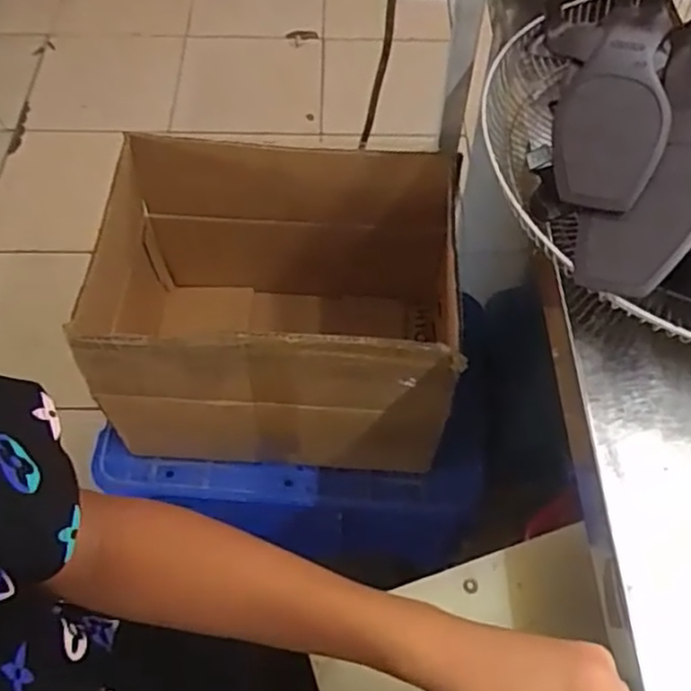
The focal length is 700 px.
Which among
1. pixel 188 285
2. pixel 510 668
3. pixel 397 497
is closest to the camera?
pixel 510 668

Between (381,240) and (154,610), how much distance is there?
2.346 ft

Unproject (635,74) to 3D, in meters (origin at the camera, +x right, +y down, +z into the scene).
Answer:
(0.226, -0.211, 0.545)

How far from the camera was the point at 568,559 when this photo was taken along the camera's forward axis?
0.581 m

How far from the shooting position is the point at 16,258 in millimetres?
1633

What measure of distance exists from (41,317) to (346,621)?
1.461 meters

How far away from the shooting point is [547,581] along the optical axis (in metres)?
0.579

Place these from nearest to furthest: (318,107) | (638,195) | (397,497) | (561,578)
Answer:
(638,195) → (561,578) → (397,497) → (318,107)

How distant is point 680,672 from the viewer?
452 mm

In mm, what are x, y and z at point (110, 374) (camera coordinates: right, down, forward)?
(-282, 35, 839)

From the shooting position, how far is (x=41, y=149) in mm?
1824

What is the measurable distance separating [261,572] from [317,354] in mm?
379

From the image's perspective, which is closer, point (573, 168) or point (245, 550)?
point (245, 550)

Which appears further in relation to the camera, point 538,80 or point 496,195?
point 496,195

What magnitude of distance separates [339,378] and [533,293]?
49.2 cm

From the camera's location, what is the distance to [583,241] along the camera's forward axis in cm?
49.9

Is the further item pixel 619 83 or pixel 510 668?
pixel 619 83

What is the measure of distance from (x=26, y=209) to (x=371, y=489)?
121.5 cm

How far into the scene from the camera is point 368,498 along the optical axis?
101.5cm

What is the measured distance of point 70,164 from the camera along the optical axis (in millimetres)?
1796

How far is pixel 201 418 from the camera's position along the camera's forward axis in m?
0.919

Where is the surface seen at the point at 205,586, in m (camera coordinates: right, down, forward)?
(-0.084, 0.145, 0.422)

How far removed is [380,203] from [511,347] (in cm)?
36.1
